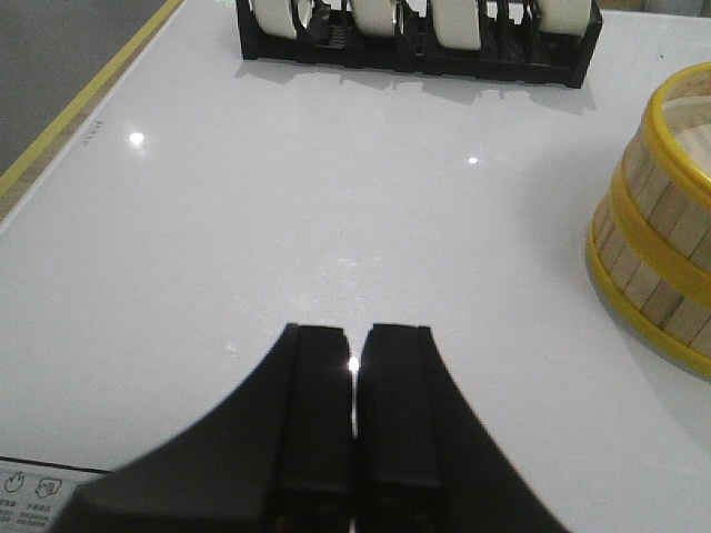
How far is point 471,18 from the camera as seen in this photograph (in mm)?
597

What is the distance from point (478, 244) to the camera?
1.487 ft

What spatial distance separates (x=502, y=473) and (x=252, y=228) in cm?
40.1

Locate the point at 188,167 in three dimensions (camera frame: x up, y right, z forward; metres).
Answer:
(0.070, -0.158, 0.514)

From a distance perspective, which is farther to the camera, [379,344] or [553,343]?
[553,343]

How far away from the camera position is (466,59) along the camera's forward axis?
2.062 ft

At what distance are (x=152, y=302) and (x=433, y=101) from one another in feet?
1.22

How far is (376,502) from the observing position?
0.237ft

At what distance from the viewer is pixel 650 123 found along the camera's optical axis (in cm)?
35.4

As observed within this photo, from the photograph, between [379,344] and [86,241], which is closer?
[379,344]

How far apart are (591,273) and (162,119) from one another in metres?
0.44

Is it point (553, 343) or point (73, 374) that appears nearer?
point (73, 374)

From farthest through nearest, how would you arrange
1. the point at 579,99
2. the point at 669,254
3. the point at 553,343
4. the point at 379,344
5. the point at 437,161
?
1. the point at 579,99
2. the point at 437,161
3. the point at 553,343
4. the point at 669,254
5. the point at 379,344

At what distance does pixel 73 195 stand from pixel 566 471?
0.44 metres

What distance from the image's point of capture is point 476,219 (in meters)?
0.48

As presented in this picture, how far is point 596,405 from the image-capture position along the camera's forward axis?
1.161ft

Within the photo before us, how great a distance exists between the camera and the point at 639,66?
2.219 ft

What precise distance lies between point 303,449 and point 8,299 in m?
0.41

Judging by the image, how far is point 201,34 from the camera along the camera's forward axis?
70.0cm

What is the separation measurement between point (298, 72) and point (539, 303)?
396 millimetres

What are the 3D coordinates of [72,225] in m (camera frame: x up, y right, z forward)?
(0.013, -0.235, 0.454)

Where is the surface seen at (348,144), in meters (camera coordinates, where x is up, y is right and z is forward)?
(0.098, -0.008, 0.547)

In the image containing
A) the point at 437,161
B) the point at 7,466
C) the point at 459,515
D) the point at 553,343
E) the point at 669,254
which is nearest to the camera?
the point at 459,515
